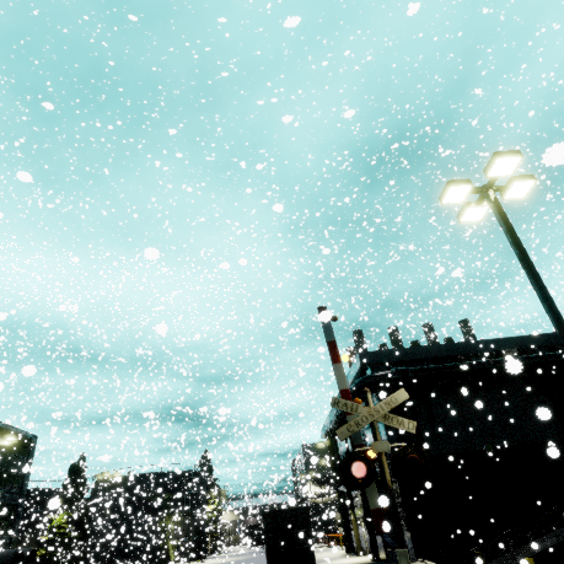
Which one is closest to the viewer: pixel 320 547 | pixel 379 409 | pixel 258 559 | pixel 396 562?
pixel 396 562

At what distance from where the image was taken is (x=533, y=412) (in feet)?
72.4

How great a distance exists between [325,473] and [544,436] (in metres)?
54.4

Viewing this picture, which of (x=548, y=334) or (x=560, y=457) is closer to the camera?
(x=560, y=457)

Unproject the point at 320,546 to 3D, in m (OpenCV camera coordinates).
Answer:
(5.05, 34.80, 51.56)

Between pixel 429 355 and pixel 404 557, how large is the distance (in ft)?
54.1

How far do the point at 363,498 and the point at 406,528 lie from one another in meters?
9.64

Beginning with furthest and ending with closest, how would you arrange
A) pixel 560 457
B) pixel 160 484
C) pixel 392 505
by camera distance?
pixel 160 484 > pixel 560 457 > pixel 392 505

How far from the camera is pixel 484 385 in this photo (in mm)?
22854

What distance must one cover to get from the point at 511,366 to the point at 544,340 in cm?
2404

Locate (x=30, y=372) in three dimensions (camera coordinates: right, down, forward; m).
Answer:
(-2.27, 0.83, 3.53)

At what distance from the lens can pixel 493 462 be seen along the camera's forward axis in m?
20.6

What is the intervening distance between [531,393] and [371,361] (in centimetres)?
940

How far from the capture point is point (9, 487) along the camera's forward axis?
134 feet

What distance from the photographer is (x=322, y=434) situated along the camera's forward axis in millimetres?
39839

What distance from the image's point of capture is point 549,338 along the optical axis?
23.4 meters

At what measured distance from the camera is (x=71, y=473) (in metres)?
62.2

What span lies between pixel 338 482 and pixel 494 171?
115 ft

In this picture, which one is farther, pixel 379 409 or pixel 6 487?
pixel 6 487

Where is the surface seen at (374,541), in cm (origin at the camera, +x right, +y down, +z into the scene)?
(628, 1766, 2667)

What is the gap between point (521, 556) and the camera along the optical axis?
52.8 ft

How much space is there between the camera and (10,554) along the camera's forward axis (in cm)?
3078

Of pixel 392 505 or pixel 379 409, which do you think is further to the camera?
pixel 379 409
